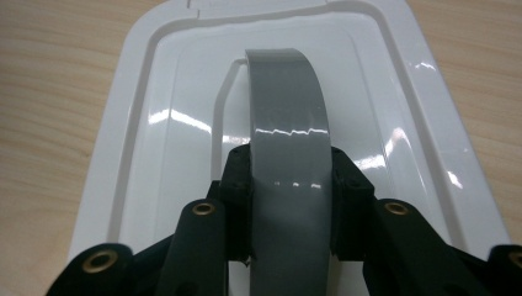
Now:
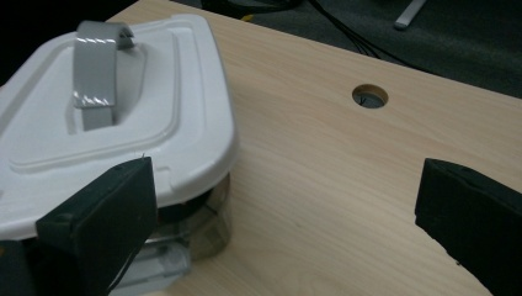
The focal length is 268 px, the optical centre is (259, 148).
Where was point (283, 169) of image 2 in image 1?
[68, 68]
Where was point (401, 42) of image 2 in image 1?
out of view
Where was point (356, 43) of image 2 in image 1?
out of view
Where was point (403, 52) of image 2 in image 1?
out of view
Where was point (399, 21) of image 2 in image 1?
out of view
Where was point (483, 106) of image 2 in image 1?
out of view
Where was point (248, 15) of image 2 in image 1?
out of view
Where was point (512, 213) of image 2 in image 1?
on the gripper
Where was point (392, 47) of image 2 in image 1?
out of view
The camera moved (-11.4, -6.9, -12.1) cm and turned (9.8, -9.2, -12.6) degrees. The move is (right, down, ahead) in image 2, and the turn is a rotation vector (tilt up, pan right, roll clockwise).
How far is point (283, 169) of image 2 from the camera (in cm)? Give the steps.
Match in image 1: (68, 68)
Lens distortion: small
Without the rotation = (68, 68) rotated by (-9.8, 9.2, 12.6) degrees = (147, 90)
Shift in x = 147 - 283 = -136 px
Pixels from centre = 147 - 259 = -112 px
Depth = (focal length * move right - pixels from centre * move ahead) / shift = (268 * (-11.4) - (-112) * (-12.1)) / (-136) = (-3055.2 - 1355.2) / (-136) = -4410.4 / (-136) = 32.4 cm
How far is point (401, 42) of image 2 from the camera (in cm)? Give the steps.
Match in image 1: out of view, so can't triangulate
Depth by eye ≈ 143.5 cm
